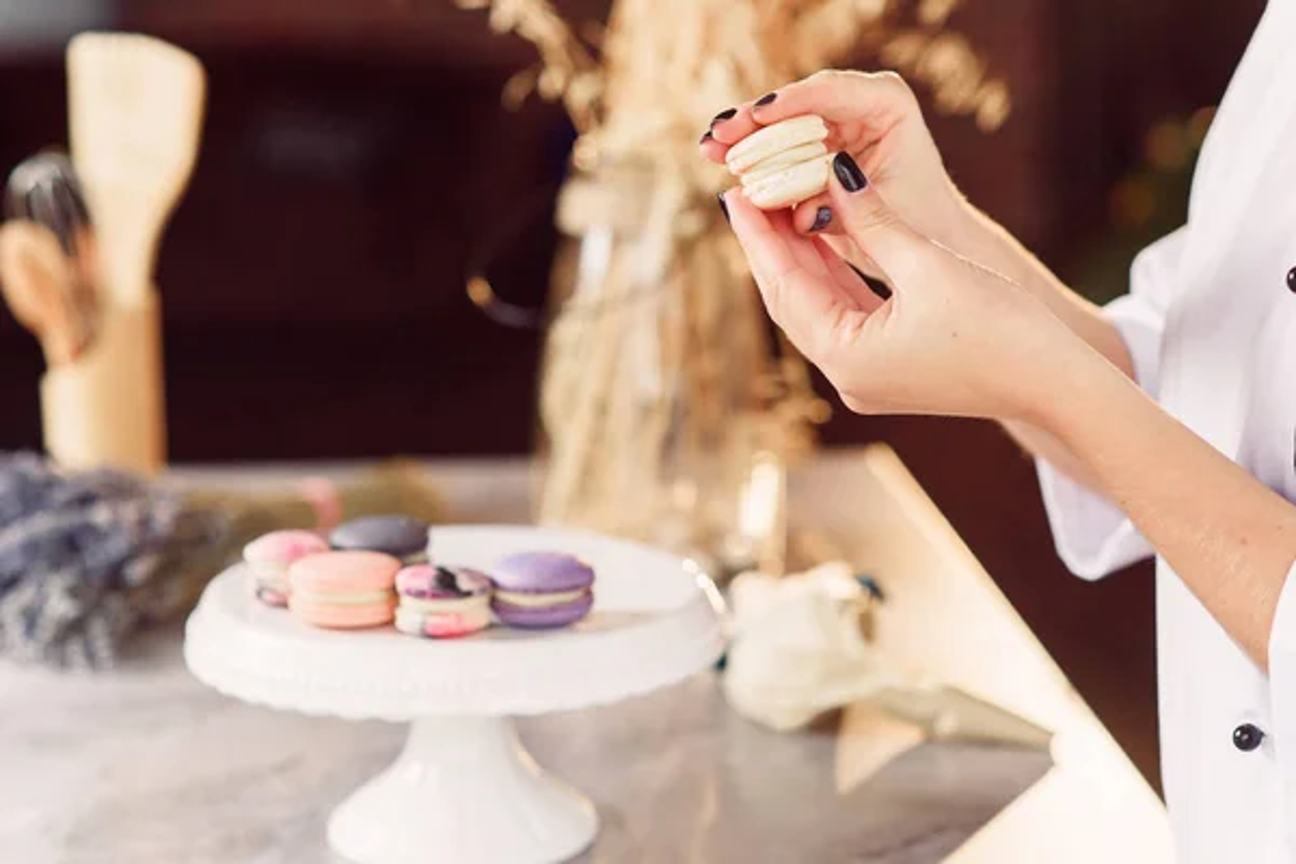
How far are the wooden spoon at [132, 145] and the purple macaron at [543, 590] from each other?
1.9 feet.
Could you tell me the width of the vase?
0.5 feet.
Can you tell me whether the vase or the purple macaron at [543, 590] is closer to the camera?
The purple macaron.
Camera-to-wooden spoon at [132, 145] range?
5.0 feet.
